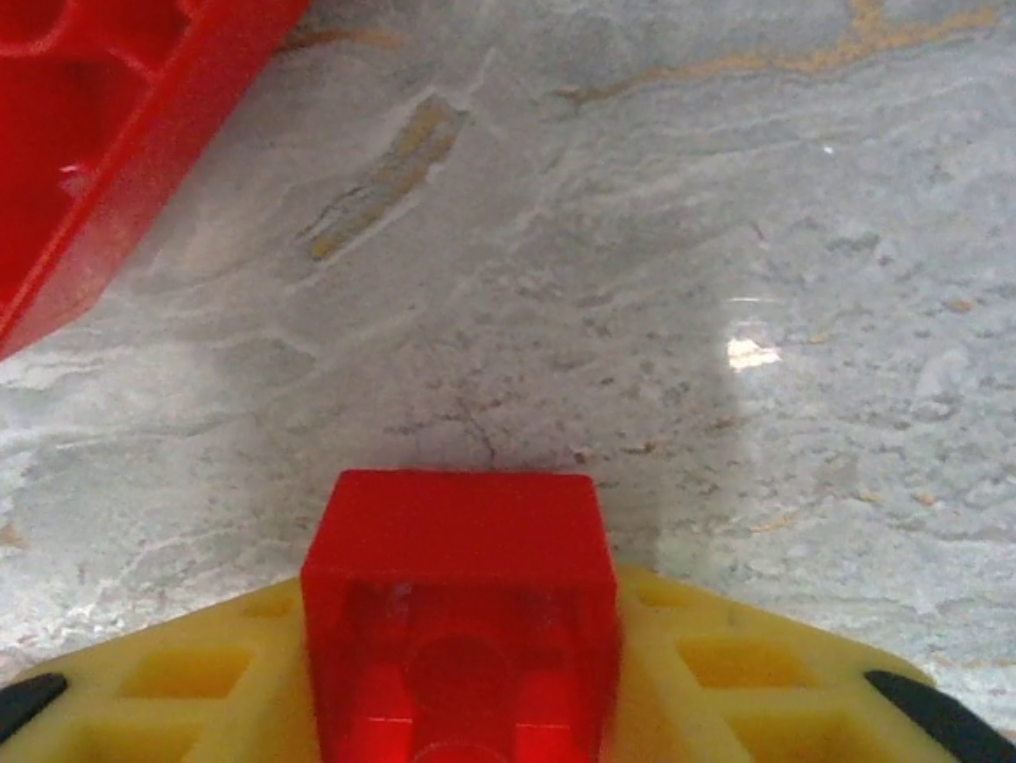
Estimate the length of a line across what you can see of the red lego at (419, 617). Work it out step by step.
Physical size ≈ 3.2 cm
Edge pixels: (306, 617), (616, 617)
Size in the image = 616 − 306 = 310 px
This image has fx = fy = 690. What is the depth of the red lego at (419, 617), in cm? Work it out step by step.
Depth = focal length × physical size / size in the image = 690 × 3.2 / 310 = 7.1 cm
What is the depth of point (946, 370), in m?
0.081
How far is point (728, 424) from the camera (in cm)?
8.6
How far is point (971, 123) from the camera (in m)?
0.071
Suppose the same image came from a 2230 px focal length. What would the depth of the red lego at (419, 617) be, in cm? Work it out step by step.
Depth = focal length × physical size / size in the image = 2230 × 3.2 / 310 = 23.0 cm
